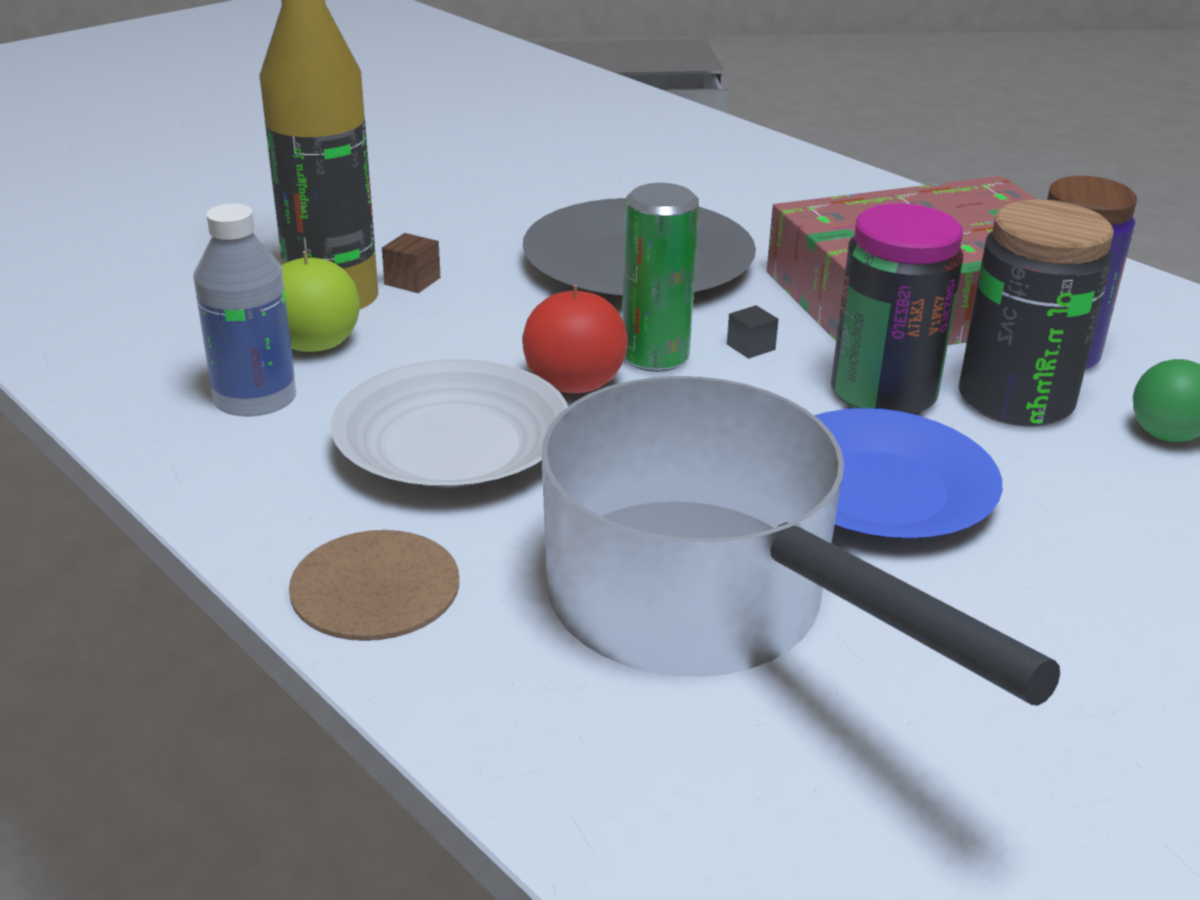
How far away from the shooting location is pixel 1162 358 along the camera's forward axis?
106.7 cm

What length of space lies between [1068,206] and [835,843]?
1.683 ft

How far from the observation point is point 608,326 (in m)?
0.970

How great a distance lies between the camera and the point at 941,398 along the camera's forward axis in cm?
100.9

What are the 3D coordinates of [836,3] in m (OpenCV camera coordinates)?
(0.780, -1.473, 4.492)

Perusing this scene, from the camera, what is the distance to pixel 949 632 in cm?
61.5

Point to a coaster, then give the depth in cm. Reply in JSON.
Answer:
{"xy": [374, 585], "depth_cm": 80.8}

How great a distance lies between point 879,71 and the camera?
13.846ft

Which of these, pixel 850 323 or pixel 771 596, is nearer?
pixel 771 596

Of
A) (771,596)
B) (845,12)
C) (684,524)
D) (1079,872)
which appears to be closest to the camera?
(1079,872)

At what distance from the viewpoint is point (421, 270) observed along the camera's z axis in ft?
3.711

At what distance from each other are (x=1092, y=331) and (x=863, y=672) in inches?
13.49

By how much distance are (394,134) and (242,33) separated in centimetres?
42.7

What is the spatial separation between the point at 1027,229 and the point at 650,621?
0.400m

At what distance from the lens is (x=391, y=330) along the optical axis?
42.61 inches

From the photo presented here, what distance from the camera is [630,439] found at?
853mm

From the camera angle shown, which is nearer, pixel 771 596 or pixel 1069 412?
pixel 771 596

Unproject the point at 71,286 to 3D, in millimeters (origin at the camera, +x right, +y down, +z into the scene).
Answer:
(-441, -136, 1137)
